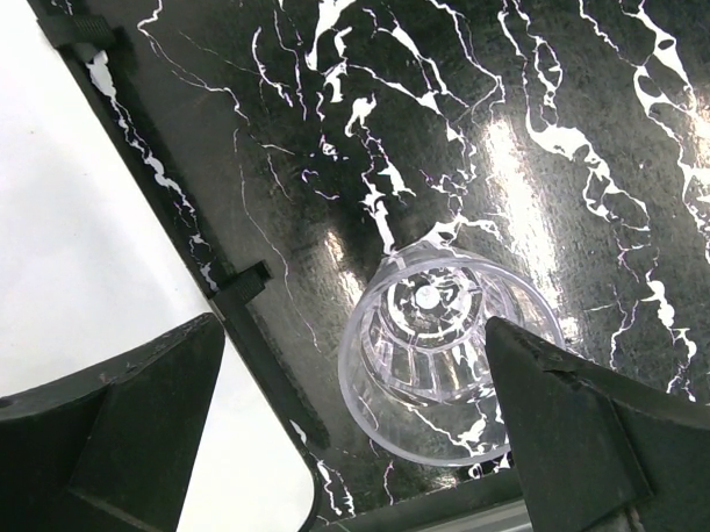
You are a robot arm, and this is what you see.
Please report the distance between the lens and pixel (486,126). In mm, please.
230mm
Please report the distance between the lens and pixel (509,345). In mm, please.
129mm
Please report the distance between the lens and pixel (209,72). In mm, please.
233mm
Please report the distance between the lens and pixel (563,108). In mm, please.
225mm
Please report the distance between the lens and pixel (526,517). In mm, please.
284mm
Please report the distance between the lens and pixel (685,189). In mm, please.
230mm
